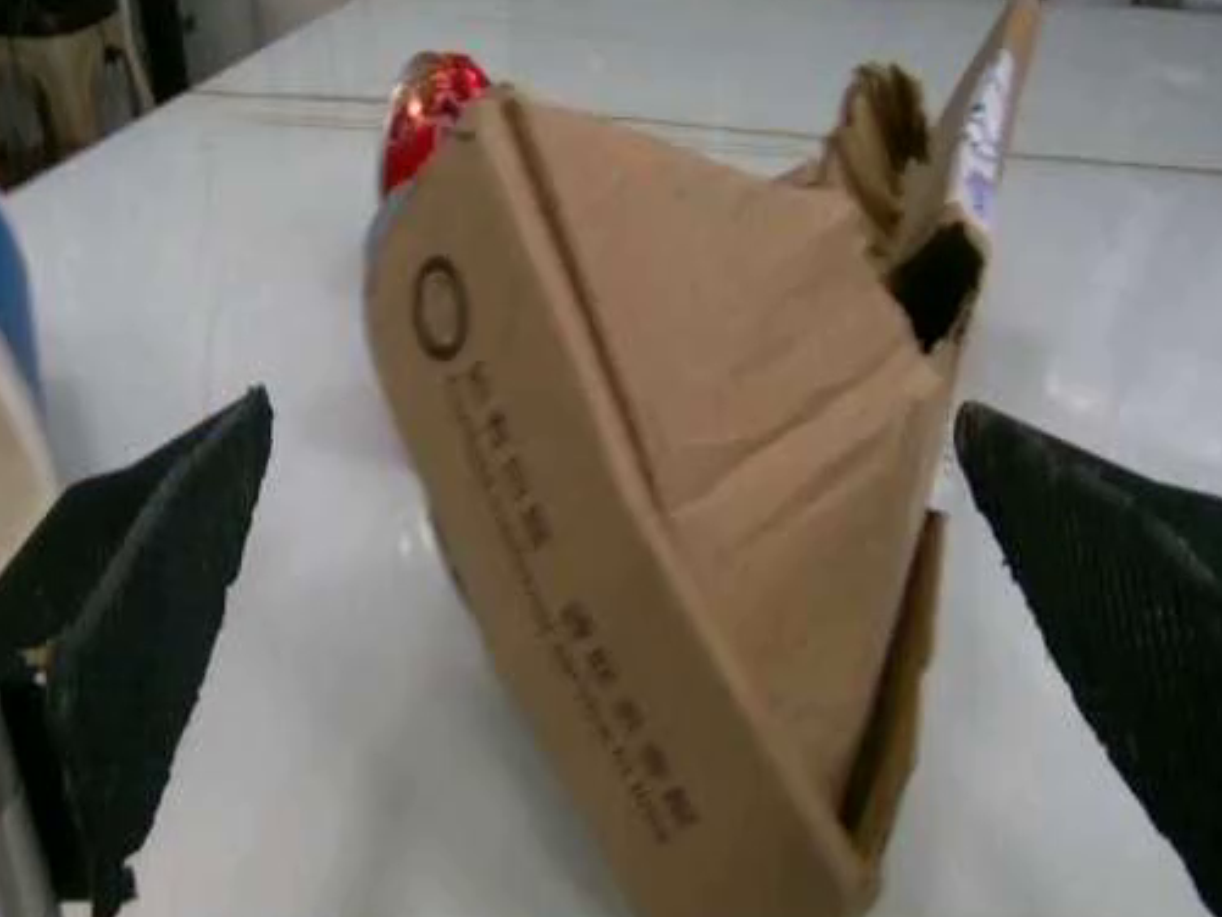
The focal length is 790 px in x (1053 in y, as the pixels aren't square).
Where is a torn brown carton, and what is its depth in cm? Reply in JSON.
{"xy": [667, 369], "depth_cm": 10.3}
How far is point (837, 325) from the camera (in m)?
0.11
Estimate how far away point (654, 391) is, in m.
0.10
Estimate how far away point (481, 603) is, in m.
0.12
